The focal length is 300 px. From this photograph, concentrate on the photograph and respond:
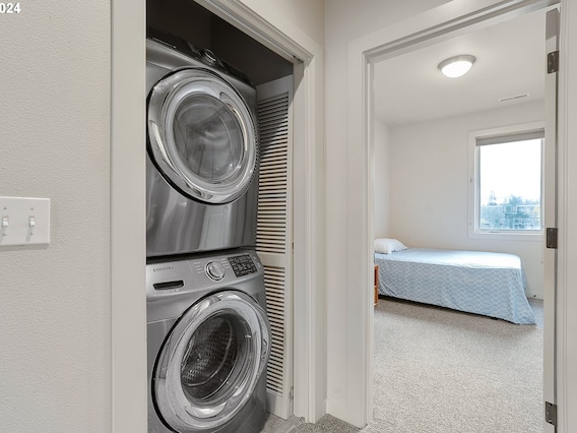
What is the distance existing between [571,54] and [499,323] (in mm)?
2947

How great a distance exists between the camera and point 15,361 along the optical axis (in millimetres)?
751

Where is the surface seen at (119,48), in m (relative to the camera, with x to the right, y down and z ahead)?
(-0.50, -0.50, 0.91)

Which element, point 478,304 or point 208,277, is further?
point 478,304

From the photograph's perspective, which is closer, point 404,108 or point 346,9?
point 346,9

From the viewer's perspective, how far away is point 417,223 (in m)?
5.07

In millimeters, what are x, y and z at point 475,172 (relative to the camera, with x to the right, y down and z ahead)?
(2903, -683, 4496)

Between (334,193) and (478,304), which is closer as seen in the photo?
(334,193)

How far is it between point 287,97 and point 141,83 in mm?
962

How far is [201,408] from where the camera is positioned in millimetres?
1311

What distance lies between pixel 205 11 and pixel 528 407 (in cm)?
336

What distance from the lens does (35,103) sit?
2.55 feet

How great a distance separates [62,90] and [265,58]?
1.34 m

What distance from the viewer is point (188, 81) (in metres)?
1.29

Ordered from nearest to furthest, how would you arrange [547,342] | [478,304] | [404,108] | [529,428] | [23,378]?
[23,378] → [547,342] → [529,428] → [478,304] → [404,108]

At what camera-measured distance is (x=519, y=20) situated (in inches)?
90.5

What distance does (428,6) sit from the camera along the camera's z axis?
141 centimetres

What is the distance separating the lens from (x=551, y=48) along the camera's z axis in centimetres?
119

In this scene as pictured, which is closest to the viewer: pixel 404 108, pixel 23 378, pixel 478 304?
pixel 23 378

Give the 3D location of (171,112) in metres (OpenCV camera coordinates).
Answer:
(-0.48, -0.43, 1.24)

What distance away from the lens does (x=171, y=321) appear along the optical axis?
120cm

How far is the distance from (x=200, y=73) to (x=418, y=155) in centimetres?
456

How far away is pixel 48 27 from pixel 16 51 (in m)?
0.11
